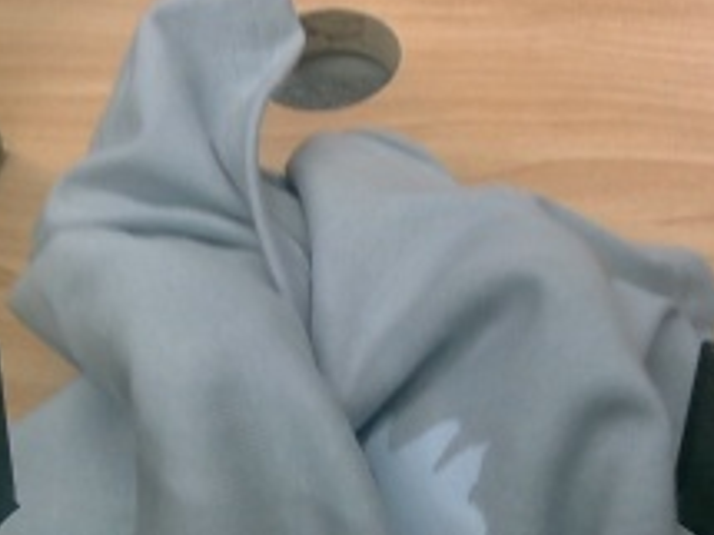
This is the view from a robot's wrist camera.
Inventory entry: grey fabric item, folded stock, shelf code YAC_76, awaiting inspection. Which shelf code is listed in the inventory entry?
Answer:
YAC_76
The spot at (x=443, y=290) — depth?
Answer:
About 87 millimetres from the camera.
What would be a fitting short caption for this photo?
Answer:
Rumpled grey fabric on a wooden tabletop
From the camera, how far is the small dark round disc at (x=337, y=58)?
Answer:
Looks like 247 millimetres.
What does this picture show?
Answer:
A crumpled grey-blue cloth with a pale jagged printed shape lies on a wood-grain surface, near a round recessed spot, with dark gripper tips at the edges.
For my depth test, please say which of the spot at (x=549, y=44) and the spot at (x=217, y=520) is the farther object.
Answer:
The spot at (x=549, y=44) is further away.
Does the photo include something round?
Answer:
Yes, it does.
